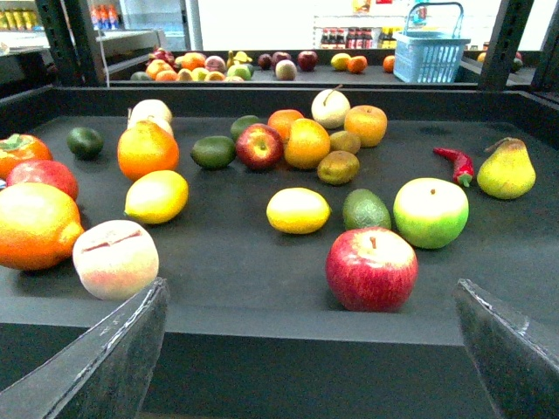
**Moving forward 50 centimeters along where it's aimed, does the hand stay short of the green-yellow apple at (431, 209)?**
Nope

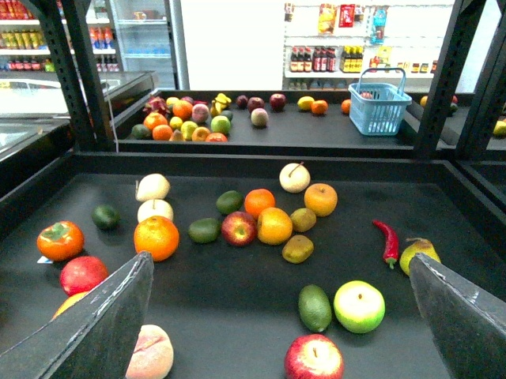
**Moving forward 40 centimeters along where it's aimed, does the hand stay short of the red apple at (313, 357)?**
Nope

